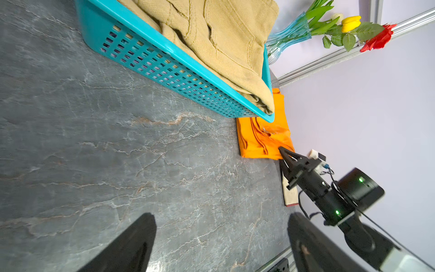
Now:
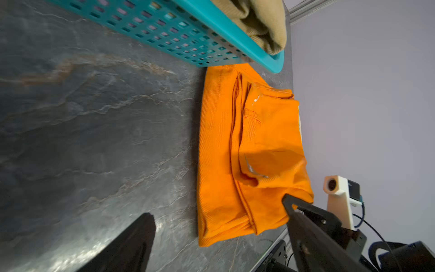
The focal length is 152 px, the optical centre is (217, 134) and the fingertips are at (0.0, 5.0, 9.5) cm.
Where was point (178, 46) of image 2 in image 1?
[222, 109]
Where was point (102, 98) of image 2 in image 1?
[189, 131]
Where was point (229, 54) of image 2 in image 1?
[247, 113]
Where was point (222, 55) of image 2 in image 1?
[243, 113]
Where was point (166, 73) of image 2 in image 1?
[212, 120]
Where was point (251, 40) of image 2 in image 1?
[258, 108]
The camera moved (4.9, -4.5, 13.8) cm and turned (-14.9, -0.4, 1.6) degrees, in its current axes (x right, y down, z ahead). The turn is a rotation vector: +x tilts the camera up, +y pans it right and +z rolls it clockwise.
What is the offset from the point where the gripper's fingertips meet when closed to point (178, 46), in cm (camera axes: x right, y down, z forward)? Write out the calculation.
In image 1: (222, 109)
Lens distortion: small
Without the rotation = (222, 109) rotated by (14.9, 0.4, -1.6) degrees = (222, 65)
Disparity in x = 222 - 178 = 44 px
Pixels from centre = 222 - 217 = 5 px
Depth = (focal length × move right - pixels from centre × move ahead) / disparity = (152 × 4.9 - 5 × 13.8) / 44 = (744.8 - 69) / 44 = 675.8 / 44 = 15.4 cm
Right of the camera ≈ -4.0 cm
Down from the camera ≈ -8.3 cm
Offset = (right, down, depth) - fingertips = (-4.0, -8.3, 15.4) - (0.0, 5.0, 9.5) = (-4.0, -13.3, 5.9) cm
Would closing now pinch that exact spot? no
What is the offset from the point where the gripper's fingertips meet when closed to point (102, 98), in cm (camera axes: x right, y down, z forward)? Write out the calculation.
In image 1: (189, 131)
Lens distortion: small
Without the rotation = (189, 131) rotated by (14.9, 0.4, -1.6) degrees = (188, 91)
Disparity in x = 188 - 102 = 86 px
Pixels from centre = 188 - 217 = -29 px
Depth = (focal length × move right - pixels from centre × move ahead) / disparity = (152 × 4.9 - (-29) × 13.8) / 86 = (744.8 - (-400.2)) / 86 = 1145 / 86 = 13.3 cm
Right of the camera ≈ -10.1 cm
Down from the camera ≈ -2.9 cm
Offset = (right, down, depth) - fingertips = (-10.1, -2.9, 13.3) - (0.0, 5.0, 9.5) = (-10.1, -7.9, 3.8) cm
Would closing now pinch that exact spot? no
